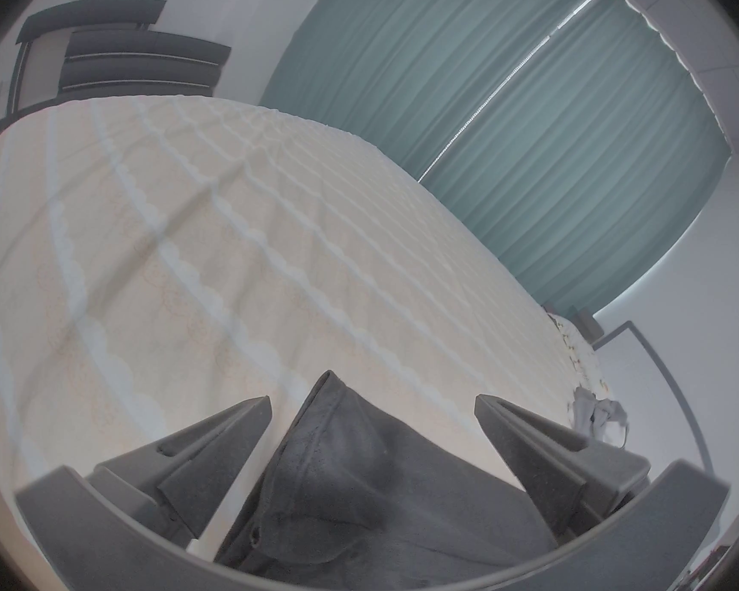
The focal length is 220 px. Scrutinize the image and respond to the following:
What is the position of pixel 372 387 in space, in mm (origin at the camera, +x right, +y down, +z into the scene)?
(2, 74, 171)

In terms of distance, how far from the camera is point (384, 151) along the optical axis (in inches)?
55.45

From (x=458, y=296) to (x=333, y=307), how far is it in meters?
0.27

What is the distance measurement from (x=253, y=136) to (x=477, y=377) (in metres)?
0.54

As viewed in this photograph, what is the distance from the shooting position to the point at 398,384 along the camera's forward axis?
0.616 ft

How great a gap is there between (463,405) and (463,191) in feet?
4.88

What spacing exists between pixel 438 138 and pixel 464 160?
0.738 ft

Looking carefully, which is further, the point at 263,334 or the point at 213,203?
the point at 213,203

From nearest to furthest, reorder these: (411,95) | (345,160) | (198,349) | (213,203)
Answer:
(198,349) < (213,203) < (345,160) < (411,95)

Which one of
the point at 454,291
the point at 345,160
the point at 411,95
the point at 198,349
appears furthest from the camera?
the point at 411,95

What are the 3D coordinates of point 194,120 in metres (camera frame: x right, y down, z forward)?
(-0.289, -0.285, 0.243)

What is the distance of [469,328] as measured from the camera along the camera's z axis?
340 mm

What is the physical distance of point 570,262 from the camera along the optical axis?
48.70 inches

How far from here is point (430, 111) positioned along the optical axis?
3.809ft

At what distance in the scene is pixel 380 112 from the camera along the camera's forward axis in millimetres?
1273

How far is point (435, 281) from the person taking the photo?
14.54 inches

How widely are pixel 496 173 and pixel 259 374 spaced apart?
5.335ft

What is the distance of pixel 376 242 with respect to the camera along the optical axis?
327mm

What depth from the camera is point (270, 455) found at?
10.0 cm

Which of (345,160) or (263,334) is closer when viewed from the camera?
(263,334)

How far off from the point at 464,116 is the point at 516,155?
414 millimetres

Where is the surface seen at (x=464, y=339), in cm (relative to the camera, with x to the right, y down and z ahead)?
(13.9, 6.4, 30.8)
